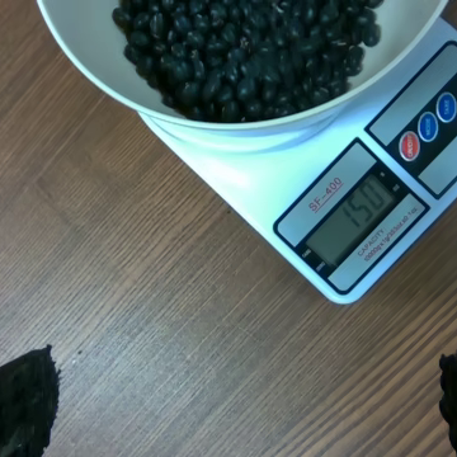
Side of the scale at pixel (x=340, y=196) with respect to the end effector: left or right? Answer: Right.
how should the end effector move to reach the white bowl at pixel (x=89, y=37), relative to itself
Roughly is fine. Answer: Left by 7 cm, then up by 7 cm, then forward by 13 cm.
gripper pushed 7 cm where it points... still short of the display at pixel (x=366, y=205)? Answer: Yep.
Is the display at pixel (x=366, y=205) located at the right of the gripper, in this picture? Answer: Yep.
